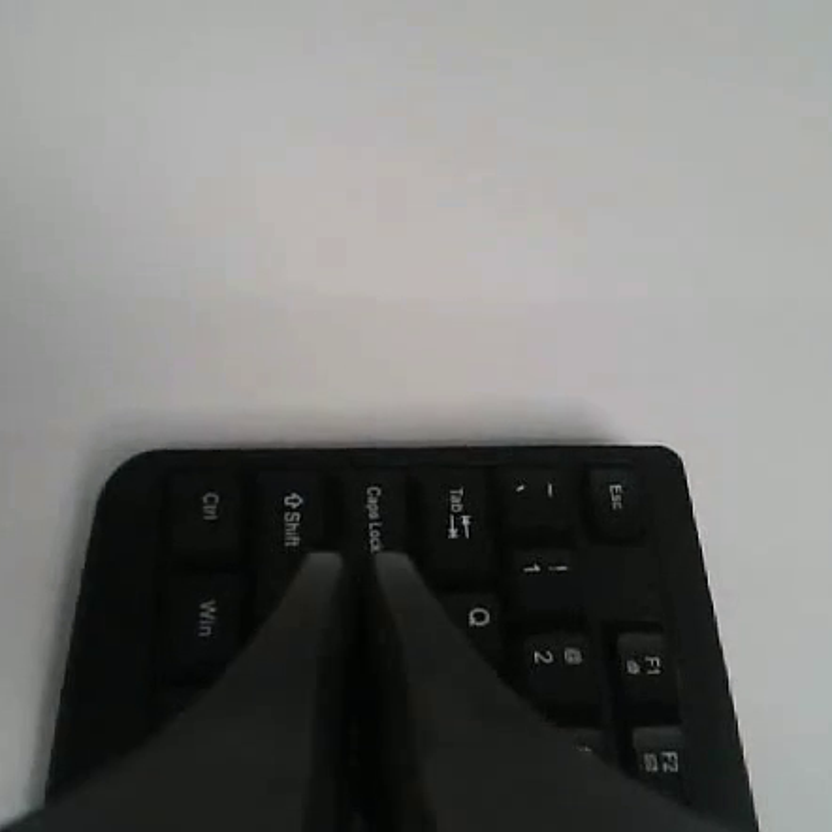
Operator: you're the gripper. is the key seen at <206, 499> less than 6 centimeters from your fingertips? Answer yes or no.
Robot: No.
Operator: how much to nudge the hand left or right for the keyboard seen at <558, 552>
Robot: Estimate: 4.7 centimeters right.
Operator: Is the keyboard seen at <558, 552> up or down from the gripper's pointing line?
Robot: It's down in the gripper's frame.
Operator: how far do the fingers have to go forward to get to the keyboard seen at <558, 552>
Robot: Looks like 8.3 centimeters.
